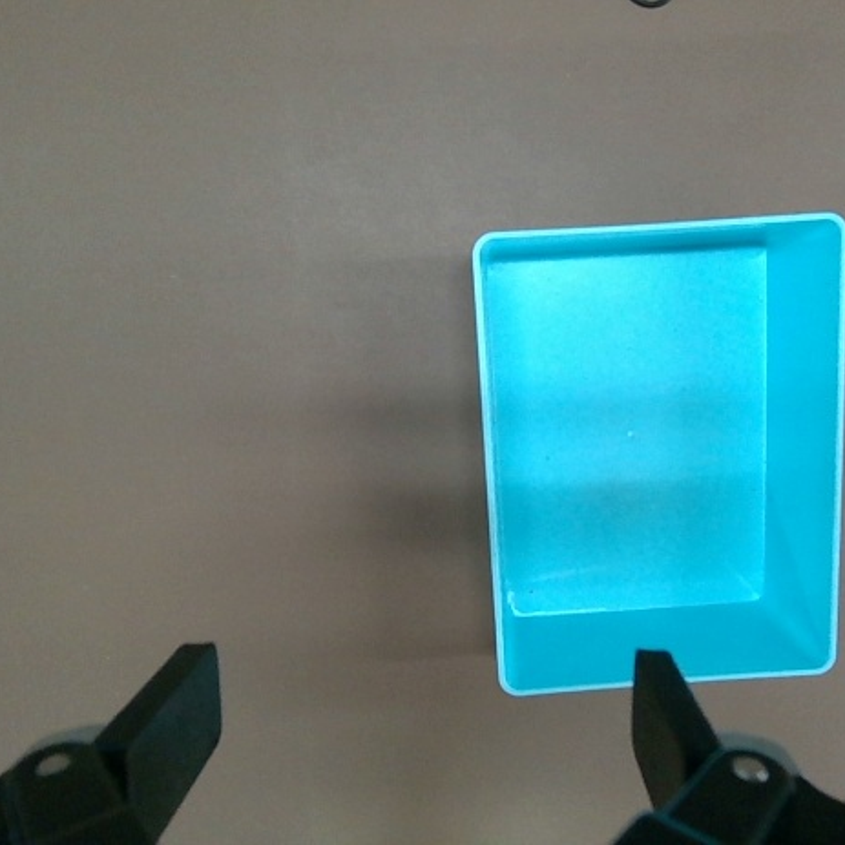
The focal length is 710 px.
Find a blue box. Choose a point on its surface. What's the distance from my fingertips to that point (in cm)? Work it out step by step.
Where the fingertips would meet: at (432, 666), depth ≈ 16.4 cm
Blue box: at (663, 360), depth ≈ 55.7 cm
Forward = object depth - fingertip depth = 55.7 - 16.4 = 39.3 cm
Right of the fingertips ≈ 15.6 cm
Down from the fingertips ≈ -9.9 cm
Straight-line distance = √(forward² + right² + down²) = √(39.3² + 15.6² + (-9.9)²) = 43.4 cm
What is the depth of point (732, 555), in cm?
58.7
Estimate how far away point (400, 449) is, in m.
0.567
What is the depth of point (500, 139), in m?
0.528
